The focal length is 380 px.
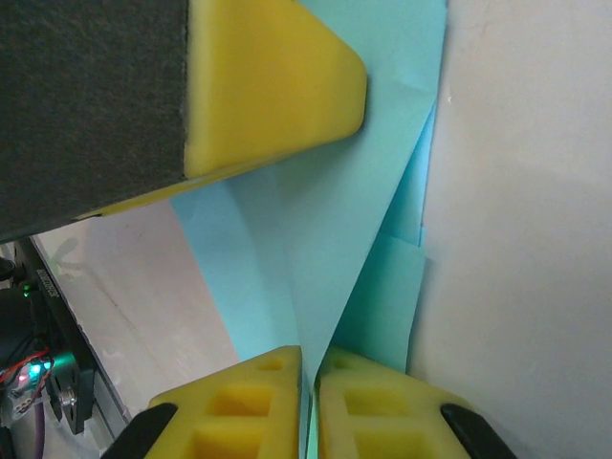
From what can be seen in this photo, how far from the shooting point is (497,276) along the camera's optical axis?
0.065m

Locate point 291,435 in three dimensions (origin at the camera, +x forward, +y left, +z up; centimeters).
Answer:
(5.7, 0.2, -3.1)

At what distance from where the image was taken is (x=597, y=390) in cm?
5.7

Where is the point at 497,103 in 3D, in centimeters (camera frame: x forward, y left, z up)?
(6.2, -3.2, 2.1)

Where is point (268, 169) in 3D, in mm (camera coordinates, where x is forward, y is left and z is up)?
(107, 10, 17)

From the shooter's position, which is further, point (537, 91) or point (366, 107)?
point (366, 107)

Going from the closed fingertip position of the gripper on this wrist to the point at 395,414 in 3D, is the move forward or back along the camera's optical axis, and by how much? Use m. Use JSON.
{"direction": "back", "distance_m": 0.025}

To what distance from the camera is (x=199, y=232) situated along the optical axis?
5.23 inches

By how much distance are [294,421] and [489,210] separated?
0.159 feet

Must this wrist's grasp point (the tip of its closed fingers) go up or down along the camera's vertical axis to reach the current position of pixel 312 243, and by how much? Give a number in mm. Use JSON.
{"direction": "up", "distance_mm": 30}

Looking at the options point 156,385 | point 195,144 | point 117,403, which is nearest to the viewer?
point 195,144

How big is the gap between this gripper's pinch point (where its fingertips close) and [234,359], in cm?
4.2

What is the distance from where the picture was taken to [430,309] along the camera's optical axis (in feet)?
0.245

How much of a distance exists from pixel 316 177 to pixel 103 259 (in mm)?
167

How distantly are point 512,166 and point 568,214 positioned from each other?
0.011 meters

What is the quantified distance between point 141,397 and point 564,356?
194mm

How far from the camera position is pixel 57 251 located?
0.936ft

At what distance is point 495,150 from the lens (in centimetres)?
6.3

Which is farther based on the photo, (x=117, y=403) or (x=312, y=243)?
(x=117, y=403)

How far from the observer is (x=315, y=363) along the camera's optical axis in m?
0.081

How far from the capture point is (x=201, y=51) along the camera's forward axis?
52 millimetres

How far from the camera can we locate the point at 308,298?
0.099 meters

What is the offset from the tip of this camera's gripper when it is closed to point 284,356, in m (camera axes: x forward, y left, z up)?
(-0.011, 0.006, 0.006)

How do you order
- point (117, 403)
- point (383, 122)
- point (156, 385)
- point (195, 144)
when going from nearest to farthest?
point (195, 144) → point (383, 122) → point (156, 385) → point (117, 403)

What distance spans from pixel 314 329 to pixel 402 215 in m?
0.039

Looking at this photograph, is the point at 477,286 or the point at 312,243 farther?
the point at 312,243
